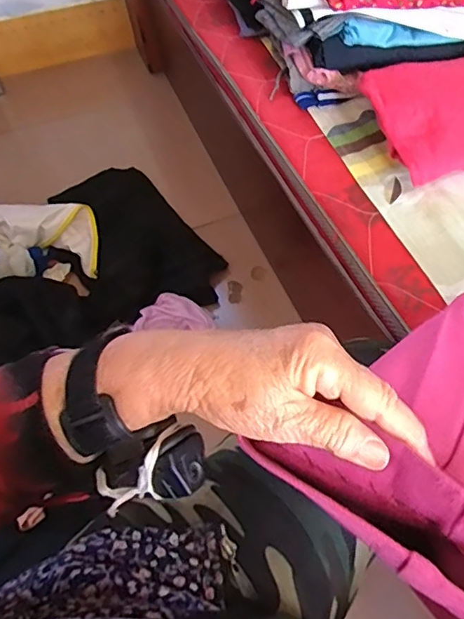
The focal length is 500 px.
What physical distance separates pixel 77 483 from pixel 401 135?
436mm

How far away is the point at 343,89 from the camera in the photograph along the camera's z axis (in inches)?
24.37

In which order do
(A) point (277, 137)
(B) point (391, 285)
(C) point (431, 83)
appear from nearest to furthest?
(B) point (391, 285) → (C) point (431, 83) → (A) point (277, 137)

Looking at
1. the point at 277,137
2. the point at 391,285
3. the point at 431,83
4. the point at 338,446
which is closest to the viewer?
the point at 338,446

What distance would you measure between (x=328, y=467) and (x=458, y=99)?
45.0 centimetres

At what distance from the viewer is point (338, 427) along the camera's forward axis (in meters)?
0.270

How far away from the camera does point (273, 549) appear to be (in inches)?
16.13

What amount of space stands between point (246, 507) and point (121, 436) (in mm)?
157

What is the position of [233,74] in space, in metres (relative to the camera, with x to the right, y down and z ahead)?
(0.003, -0.353, 0.705)

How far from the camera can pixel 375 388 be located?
268 millimetres

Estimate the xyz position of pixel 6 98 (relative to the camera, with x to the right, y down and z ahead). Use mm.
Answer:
(-698, -667, 1564)

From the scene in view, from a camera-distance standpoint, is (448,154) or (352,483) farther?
(448,154)

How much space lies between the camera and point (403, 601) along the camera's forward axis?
0.834 metres

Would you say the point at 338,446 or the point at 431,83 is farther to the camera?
the point at 431,83

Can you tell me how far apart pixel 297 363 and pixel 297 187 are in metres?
0.358

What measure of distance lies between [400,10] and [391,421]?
1.781 ft

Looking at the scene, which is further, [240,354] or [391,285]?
[391,285]

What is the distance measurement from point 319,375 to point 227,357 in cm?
4.9

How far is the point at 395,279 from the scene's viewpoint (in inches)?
18.85

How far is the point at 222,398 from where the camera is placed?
0.900ft

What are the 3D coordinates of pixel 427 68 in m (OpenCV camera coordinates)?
(0.244, -0.299, 0.557)

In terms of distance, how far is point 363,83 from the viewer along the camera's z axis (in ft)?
1.797

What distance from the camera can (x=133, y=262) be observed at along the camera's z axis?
1.025 m
